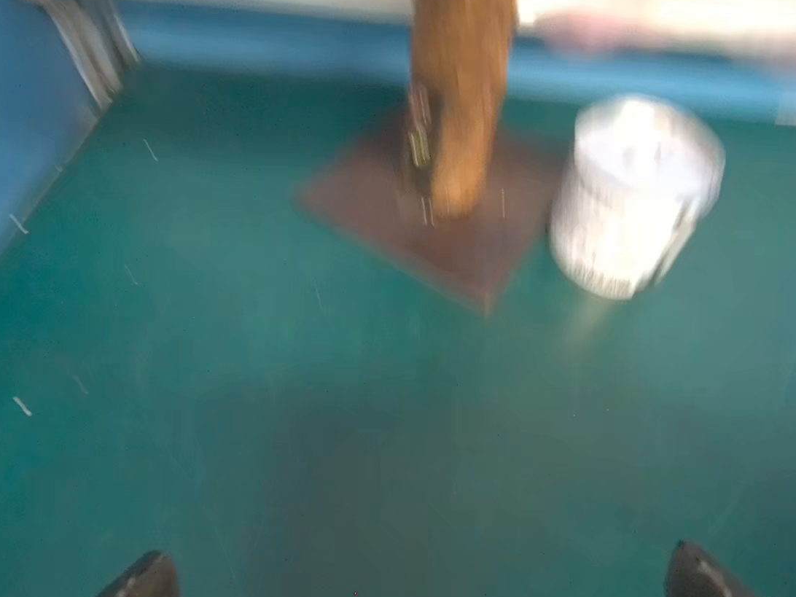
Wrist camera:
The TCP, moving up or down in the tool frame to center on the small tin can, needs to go 0.7 inches up.
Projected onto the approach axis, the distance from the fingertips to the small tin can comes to 6.3 inches.
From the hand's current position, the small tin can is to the right.
